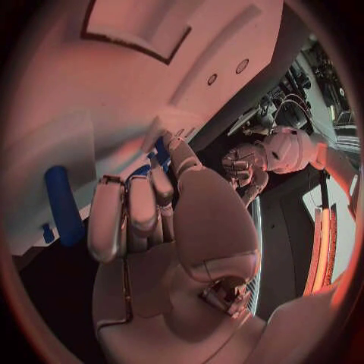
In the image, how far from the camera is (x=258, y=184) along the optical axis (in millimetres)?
196

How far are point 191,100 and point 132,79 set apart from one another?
72 millimetres

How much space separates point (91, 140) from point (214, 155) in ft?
5.753

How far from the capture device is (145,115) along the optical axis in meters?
0.084

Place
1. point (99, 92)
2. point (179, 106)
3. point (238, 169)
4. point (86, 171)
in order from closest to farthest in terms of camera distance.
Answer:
point (99, 92), point (86, 171), point (179, 106), point (238, 169)

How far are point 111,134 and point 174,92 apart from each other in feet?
0.207

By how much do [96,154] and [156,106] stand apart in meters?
0.066

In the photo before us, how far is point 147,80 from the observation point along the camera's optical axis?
0.055m

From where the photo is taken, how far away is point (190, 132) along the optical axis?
187 mm

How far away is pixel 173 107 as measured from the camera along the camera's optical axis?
3.91 inches

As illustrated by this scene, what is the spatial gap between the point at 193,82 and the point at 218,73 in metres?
0.032

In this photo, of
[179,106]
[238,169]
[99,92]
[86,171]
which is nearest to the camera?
[99,92]

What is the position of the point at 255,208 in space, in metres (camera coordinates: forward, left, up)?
(2.107, -1.899, -0.533)

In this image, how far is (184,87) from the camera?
3.10 inches

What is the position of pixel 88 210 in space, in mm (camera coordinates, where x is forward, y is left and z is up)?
(148, 174, -45)

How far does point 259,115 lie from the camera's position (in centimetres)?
106.9

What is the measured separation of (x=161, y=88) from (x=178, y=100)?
0.081 feet

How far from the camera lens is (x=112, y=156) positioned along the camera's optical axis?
97 millimetres

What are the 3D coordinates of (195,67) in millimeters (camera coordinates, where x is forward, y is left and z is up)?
(65, -14, 77)

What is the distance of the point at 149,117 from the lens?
9.1 centimetres

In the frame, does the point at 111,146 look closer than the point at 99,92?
No

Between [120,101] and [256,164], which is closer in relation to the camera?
[120,101]

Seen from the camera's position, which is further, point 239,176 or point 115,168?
point 239,176
